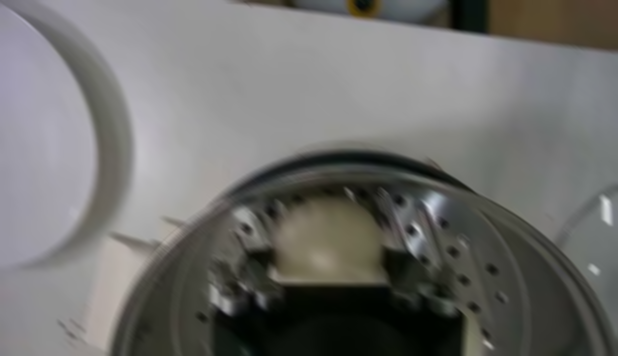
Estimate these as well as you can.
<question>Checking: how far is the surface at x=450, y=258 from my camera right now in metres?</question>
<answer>0.239 m</answer>
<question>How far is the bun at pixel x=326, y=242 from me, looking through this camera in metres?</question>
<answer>0.221 m</answer>
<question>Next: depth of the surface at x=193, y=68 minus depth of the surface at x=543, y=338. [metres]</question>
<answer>0.138 m</answer>
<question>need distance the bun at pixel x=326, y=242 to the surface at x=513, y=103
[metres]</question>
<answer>0.285 m</answer>
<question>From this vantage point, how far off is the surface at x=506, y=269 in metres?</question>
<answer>0.236 m</answer>
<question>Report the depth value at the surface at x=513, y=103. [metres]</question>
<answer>0.354 m</answer>
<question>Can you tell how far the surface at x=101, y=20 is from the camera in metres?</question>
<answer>0.356 m</answer>
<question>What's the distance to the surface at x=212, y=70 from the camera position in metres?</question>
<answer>0.362 m</answer>
